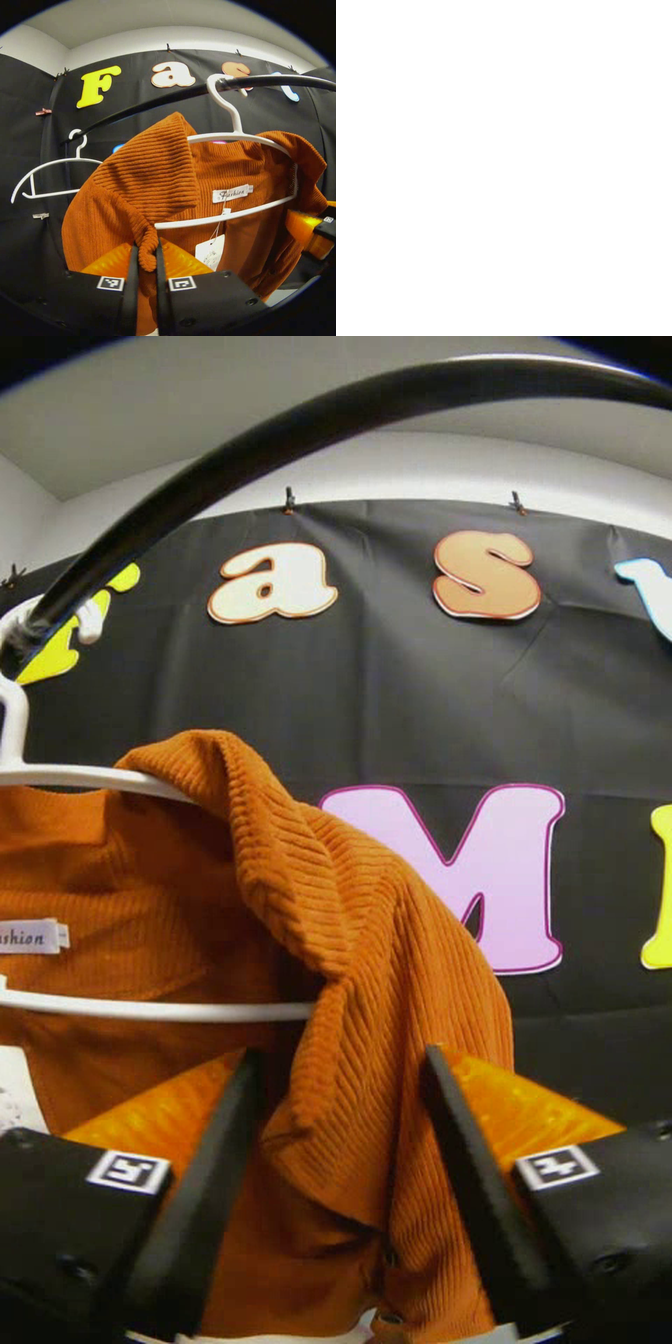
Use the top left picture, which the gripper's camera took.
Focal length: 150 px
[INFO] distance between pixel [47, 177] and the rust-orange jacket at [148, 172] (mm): 888
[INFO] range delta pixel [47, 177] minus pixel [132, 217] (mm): 565
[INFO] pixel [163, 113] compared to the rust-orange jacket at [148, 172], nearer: rust-orange jacket at [148, 172]
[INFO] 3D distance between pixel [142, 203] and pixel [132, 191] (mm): 13
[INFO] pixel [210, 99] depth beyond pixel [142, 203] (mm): 563
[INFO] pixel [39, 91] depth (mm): 598
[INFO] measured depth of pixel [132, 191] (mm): 108
